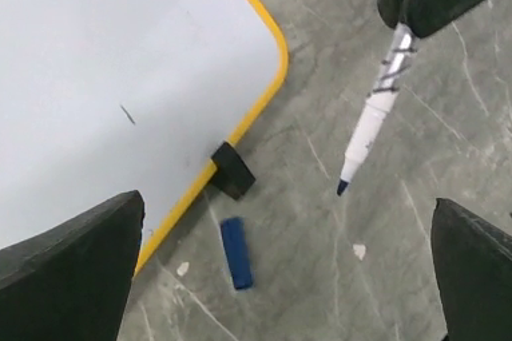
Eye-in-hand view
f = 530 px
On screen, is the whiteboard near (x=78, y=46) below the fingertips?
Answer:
no
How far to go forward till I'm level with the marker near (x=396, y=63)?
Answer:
around 2.2 inches
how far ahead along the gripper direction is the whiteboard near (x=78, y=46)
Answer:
around 4.1 inches
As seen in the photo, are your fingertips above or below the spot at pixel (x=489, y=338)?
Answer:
above
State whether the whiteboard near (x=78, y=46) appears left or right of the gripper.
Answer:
left
